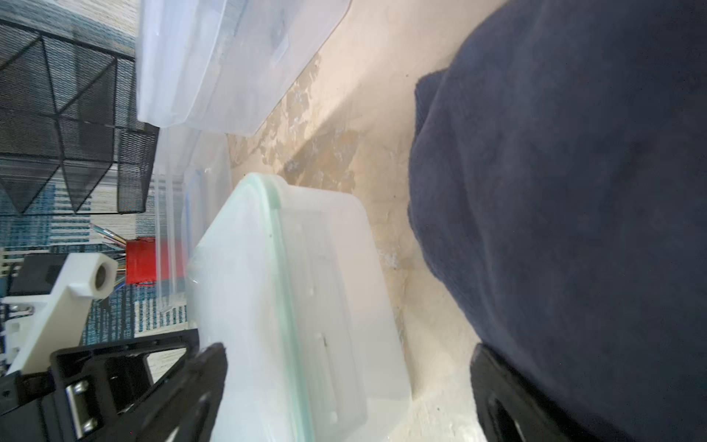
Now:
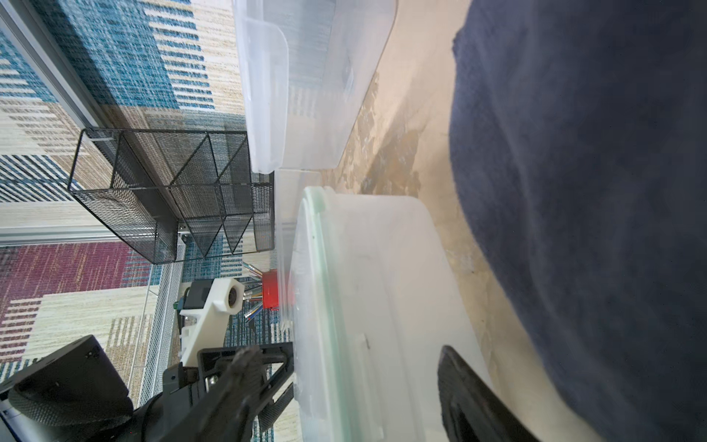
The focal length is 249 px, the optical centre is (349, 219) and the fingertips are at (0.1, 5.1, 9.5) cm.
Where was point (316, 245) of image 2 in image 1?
[273, 245]
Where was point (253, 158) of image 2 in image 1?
[143, 103]
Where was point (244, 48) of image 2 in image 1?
out of view
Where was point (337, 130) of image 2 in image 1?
[256, 94]
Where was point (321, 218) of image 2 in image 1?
[278, 216]
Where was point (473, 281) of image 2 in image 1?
[395, 276]
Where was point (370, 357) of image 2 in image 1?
[327, 353]
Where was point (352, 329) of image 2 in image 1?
[310, 329]
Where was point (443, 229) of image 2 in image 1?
[374, 230]
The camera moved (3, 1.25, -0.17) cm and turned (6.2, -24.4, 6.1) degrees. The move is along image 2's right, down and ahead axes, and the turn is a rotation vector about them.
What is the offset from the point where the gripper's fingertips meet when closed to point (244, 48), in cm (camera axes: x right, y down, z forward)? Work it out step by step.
Same point in image 1: out of view, so can't triangulate
Estimated depth ≈ 17.1 cm
Right of the camera ≈ -7.2 cm
Down from the camera ≈ -11.0 cm
Offset = (right, down, depth) - fingertips = (-7.2, -11.0, 17.1) - (0.1, 5.1, 9.5) = (-7.3, -16.1, 7.6) cm
Would closing now pinch that exact spot? no
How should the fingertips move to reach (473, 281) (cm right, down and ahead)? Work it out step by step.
Same point in image 1: (395, 276)
Lens distortion: small
Without the rotation = (395, 276) rotated by (-6.2, 24.4, -6.1) degrees = (536, 308)
Disparity in x = 536 - 473 = 63 px
Pixels from centre = 536 - 349 = 187 px
Depth = (focal length · move right - pixels from centre · move ahead) / disparity = (249 · 3 - 187 · (-0.17)) / 63 = (747 - (-31.79)) / 63 = 778.79 / 63 = 12.4 cm
Right of the camera ≈ 6.2 cm
Down from the camera ≈ 2.9 cm
Offset = (right, down, depth) - fingertips = (6.2, 2.9, 12.4) - (0.1, 5.1, 9.5) = (6.1, -2.2, 2.9) cm
Would closing now pinch that exact spot? no
